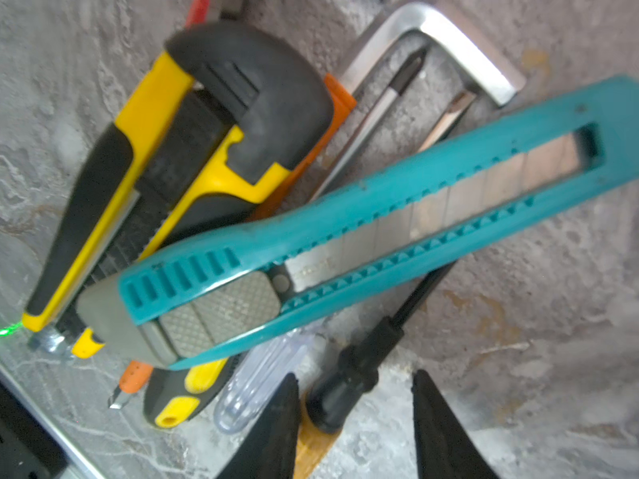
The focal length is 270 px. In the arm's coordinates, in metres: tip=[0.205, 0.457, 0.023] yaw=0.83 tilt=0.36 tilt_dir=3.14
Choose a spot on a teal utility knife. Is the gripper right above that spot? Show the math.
Teal utility knife: pixel (241, 283)
Spot straight below the gripper: (349, 387)
Error right in the image ≈ -0.024 m
Error up in the image ≈ 0.042 m
Image right, in the arm's axes = (cos(yaw), sin(yaw)) = (cos(0.83), sin(0.83)) = (0.675, 0.738)
Image up, in the arm's axes = (-sin(yaw), cos(yaw)) = (-0.738, 0.675)
Move = error right · image right + error up · image up = -0.024 · (0.675, 0.738) + 0.042 · (-0.738, 0.675) = (-0.047, 0.011) m
Target = tip + move = (0.205, 0.457) + (-0.047, 0.011) = (0.158, 0.468) m
Length of the move = √((-0.047)² + 0.011²) = 0.048 m
Lined up (within 0.02 m)? 0.048 ≥ 0.02, so no
